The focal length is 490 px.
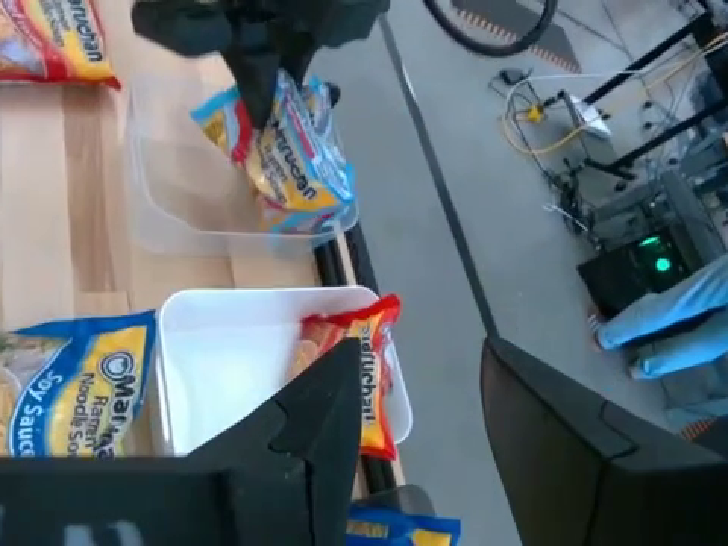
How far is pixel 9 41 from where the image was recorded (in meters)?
0.394

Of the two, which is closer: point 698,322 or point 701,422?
point 698,322

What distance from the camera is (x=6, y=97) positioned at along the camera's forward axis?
413 millimetres

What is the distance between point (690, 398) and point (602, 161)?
1.390m

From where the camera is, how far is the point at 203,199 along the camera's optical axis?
0.487m

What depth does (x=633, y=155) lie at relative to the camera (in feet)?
8.883

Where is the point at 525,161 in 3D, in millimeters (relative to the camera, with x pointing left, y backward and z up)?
(-862, -2579, 594)

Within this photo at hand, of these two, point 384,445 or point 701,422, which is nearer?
point 384,445

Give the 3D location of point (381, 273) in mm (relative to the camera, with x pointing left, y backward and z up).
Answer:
(-61, -1672, -2)

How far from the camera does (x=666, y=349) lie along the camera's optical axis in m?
2.141

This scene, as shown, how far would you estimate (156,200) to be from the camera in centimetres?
45.6

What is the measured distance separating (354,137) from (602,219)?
155.0 cm

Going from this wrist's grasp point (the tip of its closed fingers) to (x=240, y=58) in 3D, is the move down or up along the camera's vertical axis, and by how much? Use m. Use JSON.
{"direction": "up", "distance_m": 0.170}

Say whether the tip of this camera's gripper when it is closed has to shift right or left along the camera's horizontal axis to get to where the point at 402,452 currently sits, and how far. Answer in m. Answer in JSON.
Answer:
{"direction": "right", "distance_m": 0.102}

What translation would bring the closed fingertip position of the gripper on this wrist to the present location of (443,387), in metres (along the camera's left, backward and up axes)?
(-0.255, -1.521, -0.365)

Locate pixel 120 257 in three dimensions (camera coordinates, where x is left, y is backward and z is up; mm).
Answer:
(205, -416, 14)

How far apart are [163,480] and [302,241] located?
0.462m

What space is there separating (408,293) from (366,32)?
1.403 meters

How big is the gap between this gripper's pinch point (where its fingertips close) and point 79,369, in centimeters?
29.7

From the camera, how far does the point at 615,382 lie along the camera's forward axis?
2233 mm

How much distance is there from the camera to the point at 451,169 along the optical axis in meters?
2.164

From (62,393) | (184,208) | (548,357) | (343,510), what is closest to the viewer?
(343,510)

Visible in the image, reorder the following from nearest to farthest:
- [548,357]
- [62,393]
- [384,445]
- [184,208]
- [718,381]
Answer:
[62,393]
[384,445]
[184,208]
[548,357]
[718,381]

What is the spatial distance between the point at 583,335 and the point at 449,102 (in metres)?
1.288

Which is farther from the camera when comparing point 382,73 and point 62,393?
point 382,73

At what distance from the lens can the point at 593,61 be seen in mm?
3387

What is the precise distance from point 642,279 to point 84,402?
2450 millimetres
